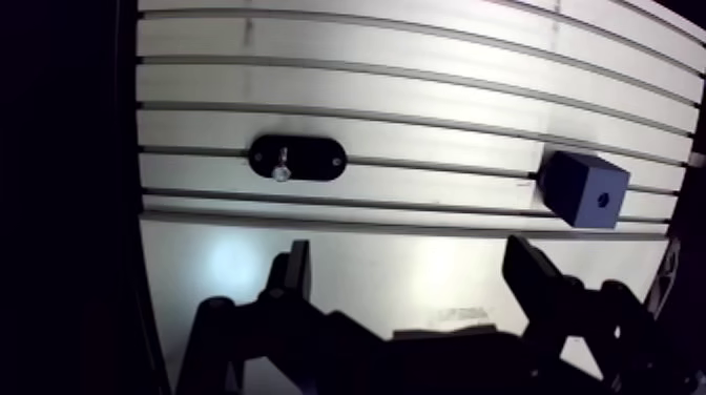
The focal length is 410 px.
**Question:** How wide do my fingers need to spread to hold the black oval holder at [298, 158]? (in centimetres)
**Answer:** approximately 4.7 centimetres

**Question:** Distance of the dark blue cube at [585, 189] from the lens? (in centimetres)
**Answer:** approximately 39.3 centimetres

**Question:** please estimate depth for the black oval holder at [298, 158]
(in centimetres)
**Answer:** approximately 41.9 centimetres

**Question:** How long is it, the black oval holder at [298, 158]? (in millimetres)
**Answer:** approximately 105 millimetres

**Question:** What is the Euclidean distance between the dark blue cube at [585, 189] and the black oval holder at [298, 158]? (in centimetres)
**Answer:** approximately 32.3 centimetres

